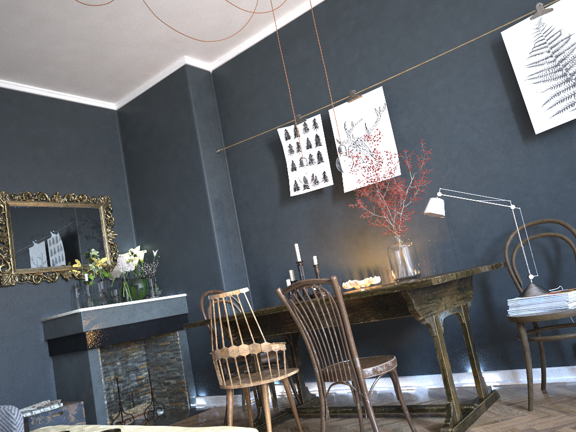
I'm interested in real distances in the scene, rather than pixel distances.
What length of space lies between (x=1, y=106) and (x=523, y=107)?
4.01m

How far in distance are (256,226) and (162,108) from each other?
1.44 m

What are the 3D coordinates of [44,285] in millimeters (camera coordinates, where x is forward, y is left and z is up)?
(4091, 2000, -504)

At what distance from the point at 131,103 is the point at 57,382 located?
265 centimetres

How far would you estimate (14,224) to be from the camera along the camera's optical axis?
401 cm

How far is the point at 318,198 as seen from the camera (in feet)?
12.8

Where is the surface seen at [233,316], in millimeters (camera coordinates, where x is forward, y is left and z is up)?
(2738, 298, -508)

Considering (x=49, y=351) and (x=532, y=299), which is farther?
(x=49, y=351)

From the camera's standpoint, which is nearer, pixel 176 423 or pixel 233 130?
pixel 176 423

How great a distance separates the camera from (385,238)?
3.55 metres

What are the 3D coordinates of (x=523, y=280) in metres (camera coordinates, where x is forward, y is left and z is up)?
(2.99, -1.41, -0.34)

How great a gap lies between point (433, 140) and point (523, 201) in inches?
27.5

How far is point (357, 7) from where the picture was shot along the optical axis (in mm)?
3686

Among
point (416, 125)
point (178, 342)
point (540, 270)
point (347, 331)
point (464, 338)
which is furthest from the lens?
point (178, 342)

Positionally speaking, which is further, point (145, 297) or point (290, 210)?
point (145, 297)

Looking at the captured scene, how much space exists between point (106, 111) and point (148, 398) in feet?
9.19

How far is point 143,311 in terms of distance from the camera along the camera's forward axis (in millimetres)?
4053

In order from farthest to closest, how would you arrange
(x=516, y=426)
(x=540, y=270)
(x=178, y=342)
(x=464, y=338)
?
(x=178, y=342), (x=540, y=270), (x=464, y=338), (x=516, y=426)

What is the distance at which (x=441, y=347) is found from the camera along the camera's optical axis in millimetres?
2380

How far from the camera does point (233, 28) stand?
4103 millimetres

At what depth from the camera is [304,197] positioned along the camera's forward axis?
3988 mm

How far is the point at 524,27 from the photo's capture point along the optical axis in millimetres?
2894

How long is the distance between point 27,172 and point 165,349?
1914 mm
